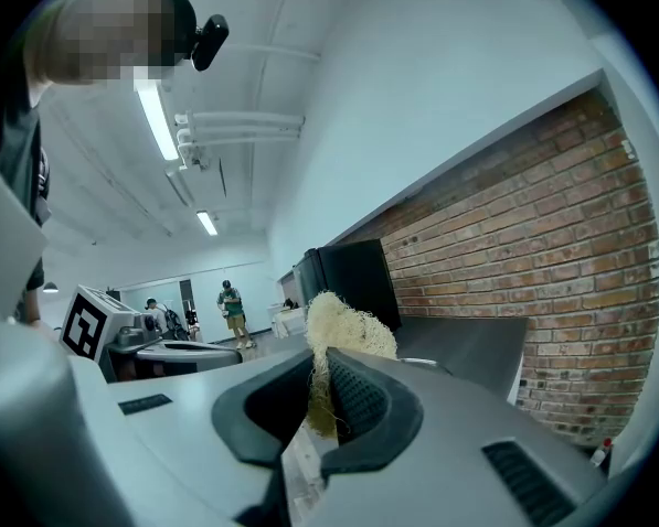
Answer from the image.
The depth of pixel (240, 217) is 3.821 m.
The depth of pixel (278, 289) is 4.499 m.
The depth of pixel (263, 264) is 4.533 m.
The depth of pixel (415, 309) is 0.932 m.
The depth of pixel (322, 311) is 0.116 m.
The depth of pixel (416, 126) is 0.565 m.
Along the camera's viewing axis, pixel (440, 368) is 0.390 m out.
